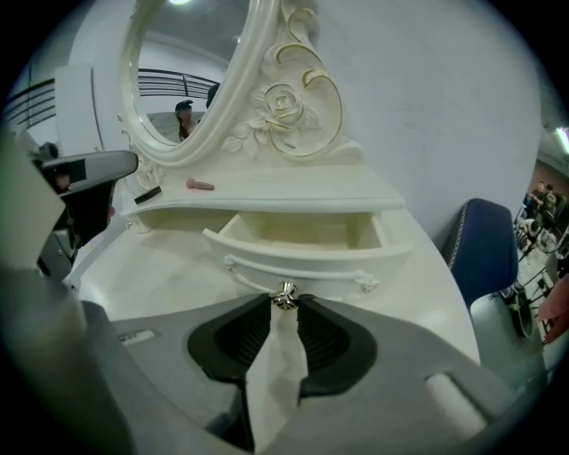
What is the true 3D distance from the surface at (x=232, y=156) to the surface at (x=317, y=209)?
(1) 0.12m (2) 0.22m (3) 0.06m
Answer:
(2) 0.22m
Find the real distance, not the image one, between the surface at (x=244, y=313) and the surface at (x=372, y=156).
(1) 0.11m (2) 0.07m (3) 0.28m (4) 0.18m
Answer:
(3) 0.28m
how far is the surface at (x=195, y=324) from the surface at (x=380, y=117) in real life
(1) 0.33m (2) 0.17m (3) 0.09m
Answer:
(1) 0.33m
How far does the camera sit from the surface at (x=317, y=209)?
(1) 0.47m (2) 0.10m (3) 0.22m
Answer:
(2) 0.10m
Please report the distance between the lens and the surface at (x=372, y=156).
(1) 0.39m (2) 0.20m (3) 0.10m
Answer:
(2) 0.20m
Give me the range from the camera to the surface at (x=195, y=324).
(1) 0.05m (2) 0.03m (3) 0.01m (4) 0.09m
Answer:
(1) 0.05m
